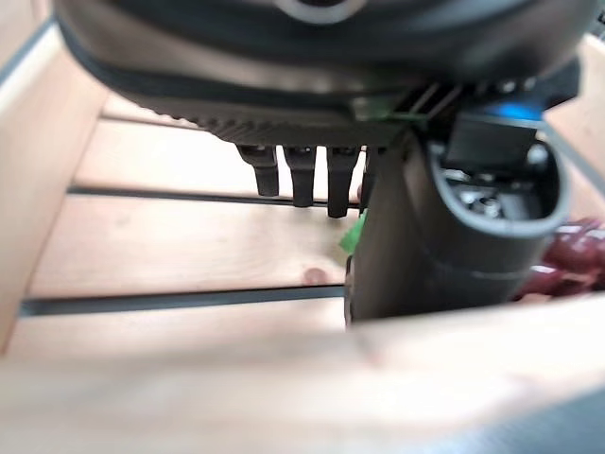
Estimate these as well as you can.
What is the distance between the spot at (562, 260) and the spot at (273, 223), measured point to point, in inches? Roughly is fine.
My estimate is 6 inches.
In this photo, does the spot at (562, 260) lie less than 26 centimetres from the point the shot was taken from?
yes
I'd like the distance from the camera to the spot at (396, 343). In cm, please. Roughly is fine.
Approximately 7 centimetres.
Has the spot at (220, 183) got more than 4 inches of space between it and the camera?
yes
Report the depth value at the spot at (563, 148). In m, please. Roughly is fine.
Roughly 0.23 metres from the viewpoint.
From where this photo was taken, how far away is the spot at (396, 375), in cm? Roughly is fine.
Somewhere near 7 centimetres.
